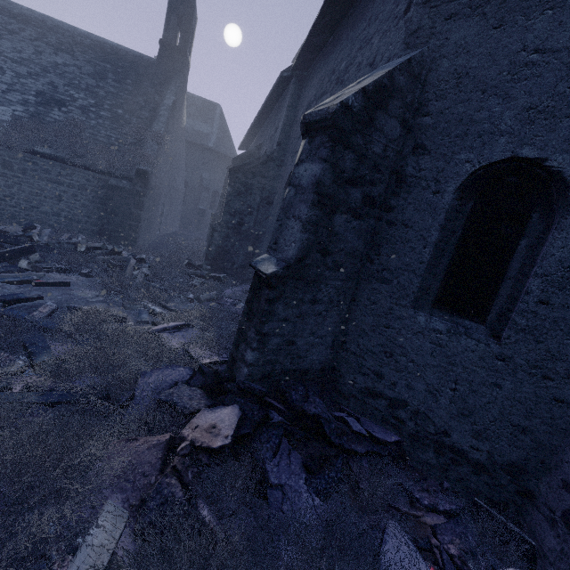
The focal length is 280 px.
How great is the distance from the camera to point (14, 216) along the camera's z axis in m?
10.1

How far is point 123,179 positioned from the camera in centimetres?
1042

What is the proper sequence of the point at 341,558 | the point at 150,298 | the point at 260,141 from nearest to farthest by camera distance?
the point at 341,558 < the point at 150,298 < the point at 260,141

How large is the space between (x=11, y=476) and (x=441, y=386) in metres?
4.14

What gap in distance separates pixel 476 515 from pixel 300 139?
818 centimetres

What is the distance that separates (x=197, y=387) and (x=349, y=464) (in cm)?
199

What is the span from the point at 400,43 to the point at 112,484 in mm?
5842

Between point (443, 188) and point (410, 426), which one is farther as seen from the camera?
point (410, 426)

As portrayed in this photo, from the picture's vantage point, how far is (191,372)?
383 centimetres

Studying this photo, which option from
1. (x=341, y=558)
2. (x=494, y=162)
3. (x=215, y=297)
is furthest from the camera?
(x=215, y=297)

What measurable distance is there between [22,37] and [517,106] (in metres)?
18.6

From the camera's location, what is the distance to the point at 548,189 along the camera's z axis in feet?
9.83

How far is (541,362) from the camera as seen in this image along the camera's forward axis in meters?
2.92

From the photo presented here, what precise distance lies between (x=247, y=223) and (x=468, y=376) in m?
7.86

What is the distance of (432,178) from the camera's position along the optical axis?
349 centimetres

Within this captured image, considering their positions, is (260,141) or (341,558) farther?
(260,141)

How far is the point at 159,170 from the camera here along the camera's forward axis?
41.8ft

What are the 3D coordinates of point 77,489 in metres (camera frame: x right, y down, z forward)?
(-1.67, 1.64, 2.29)

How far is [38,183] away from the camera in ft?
32.8

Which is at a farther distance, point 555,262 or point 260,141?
point 260,141

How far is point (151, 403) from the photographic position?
3396 millimetres

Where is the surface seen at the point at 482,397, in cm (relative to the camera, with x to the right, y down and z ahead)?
(223, 127, 321)

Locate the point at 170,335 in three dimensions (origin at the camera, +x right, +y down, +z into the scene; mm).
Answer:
(-2108, 927, 5250)
